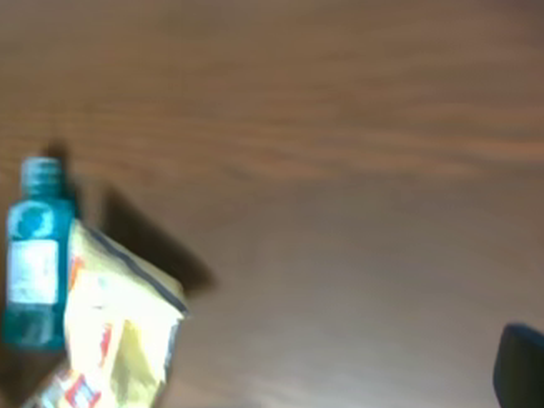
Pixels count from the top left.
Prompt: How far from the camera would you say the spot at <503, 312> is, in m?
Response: 0.381

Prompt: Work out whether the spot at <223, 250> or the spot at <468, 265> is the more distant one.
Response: spot at <223, 250>

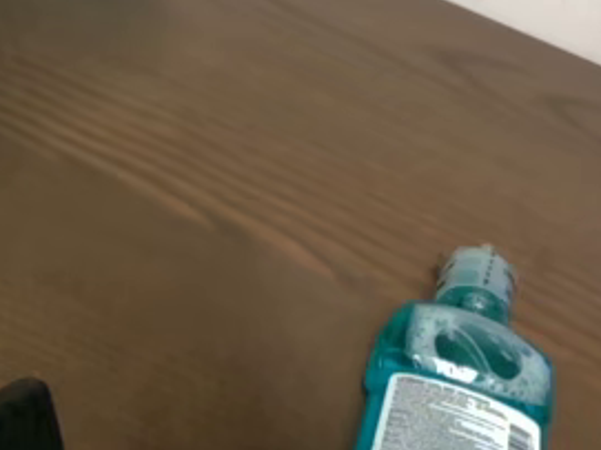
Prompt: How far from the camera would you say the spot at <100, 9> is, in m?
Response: 0.441

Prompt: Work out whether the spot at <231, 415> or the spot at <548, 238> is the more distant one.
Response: spot at <548, 238>

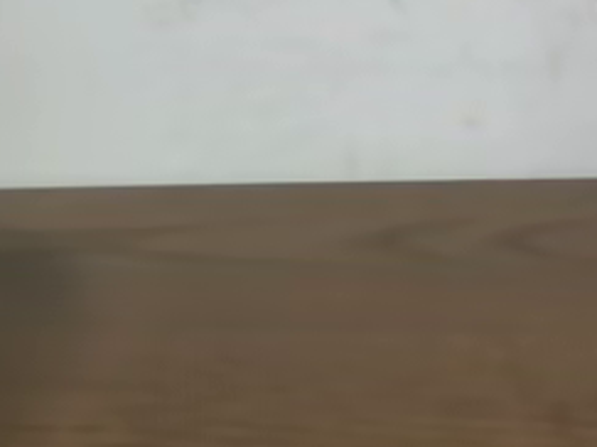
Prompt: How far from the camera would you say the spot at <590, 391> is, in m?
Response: 0.371

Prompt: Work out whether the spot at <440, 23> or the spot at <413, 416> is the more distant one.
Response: spot at <440, 23>

